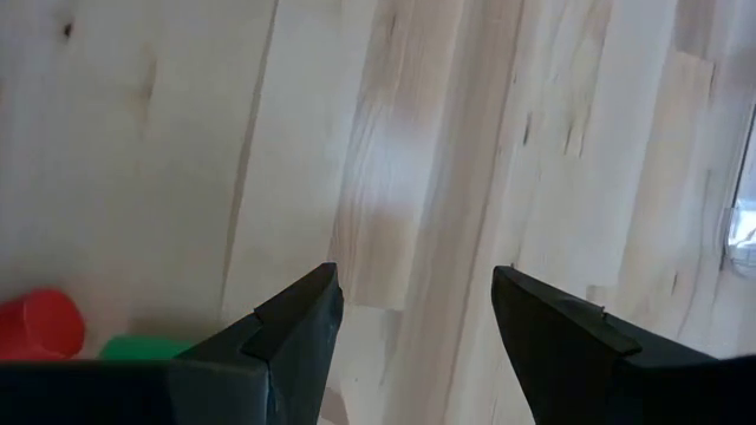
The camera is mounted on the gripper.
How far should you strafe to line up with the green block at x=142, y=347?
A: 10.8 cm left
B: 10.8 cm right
A
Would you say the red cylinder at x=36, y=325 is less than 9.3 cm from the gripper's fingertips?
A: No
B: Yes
A
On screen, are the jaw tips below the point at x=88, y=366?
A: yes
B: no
B
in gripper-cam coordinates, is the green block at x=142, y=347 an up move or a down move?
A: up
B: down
B
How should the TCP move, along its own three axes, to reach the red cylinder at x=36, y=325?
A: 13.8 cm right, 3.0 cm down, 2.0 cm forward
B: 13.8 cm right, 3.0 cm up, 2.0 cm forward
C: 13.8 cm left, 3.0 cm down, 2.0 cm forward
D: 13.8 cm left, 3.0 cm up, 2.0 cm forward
C
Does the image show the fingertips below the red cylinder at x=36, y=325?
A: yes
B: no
B
